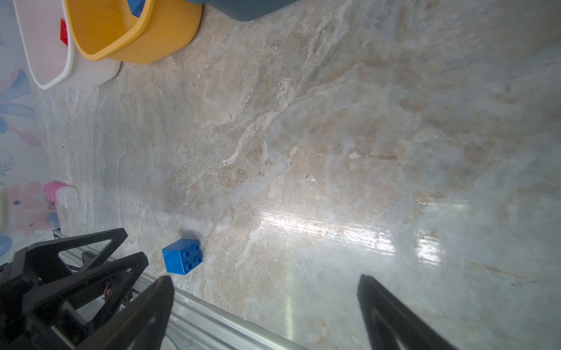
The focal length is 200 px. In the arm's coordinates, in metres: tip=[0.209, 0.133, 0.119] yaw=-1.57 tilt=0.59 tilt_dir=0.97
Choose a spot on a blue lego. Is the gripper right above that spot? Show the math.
Blue lego: at (182, 253)
Going straight down, the gripper lands at: (318, 214)
Offset right in the picture ~ -0.167 m
Offset up in the picture ~ -0.069 m
Picture right, in the arm's axes = (cos(yaw), sin(yaw)) = (cos(-1.57), sin(-1.57)) = (0.001, -1.000)
Picture up, in the arm's axes = (-sin(yaw), cos(yaw)) = (1.000, 0.001)
Move = offset right * picture right + offset up * picture up = -0.167 * (0.001, -1.000) + (-0.069) * (1.000, 0.001) = (-0.069, 0.167) m
New position = tip + move = (0.209, 0.133) + (-0.069, 0.167) = (0.140, 0.300) m
Length of the move = sqrt((-0.069)**2 + 0.167**2) = 0.181 m
Lined up (within 0.02 m)? 0.181 >= 0.02, so no
